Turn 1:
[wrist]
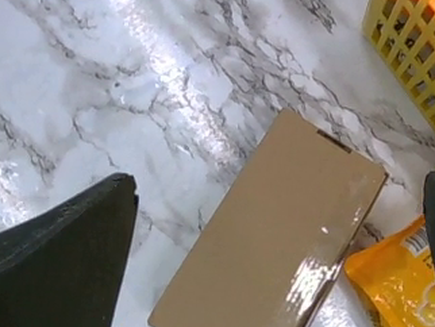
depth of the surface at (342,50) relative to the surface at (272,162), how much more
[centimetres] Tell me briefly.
Around 6.7 cm, I think.

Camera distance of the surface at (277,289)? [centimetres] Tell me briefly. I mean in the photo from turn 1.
Around 37.8 cm.

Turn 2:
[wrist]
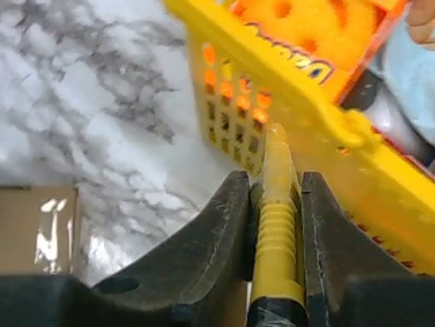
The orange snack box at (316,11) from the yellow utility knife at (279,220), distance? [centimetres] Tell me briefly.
Estimated: 28.3 cm.

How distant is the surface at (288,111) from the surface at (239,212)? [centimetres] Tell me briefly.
I get 22.3 cm.

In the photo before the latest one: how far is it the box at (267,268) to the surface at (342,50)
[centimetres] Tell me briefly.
My estimate is 20.5 cm.

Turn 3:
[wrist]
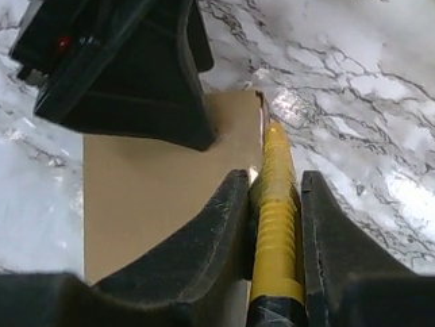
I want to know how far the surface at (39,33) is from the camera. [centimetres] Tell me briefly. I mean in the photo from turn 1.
Its depth is about 46.2 cm.

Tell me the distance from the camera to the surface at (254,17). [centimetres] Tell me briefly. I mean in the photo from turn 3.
32.5 cm or so.

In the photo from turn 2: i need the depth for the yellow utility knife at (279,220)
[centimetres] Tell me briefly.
Maybe 11.7 cm.

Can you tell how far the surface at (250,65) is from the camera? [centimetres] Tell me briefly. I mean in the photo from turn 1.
Close to 45.7 cm.

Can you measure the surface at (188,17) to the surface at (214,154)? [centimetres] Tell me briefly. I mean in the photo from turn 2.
Straight line: 23.4 cm.

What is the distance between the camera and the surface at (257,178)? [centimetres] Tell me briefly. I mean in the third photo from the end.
About 39.0 cm.

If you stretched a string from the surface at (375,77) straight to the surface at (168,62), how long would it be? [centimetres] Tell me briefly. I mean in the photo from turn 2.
The distance is about 23.2 cm.

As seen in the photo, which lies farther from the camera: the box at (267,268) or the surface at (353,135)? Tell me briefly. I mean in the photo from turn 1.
The surface at (353,135), I'd say.

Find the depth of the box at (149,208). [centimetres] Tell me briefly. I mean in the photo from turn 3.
Its depth is about 27.9 cm.

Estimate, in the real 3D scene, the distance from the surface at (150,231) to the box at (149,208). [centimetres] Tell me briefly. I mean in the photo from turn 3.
Straight line: 1.1 cm.

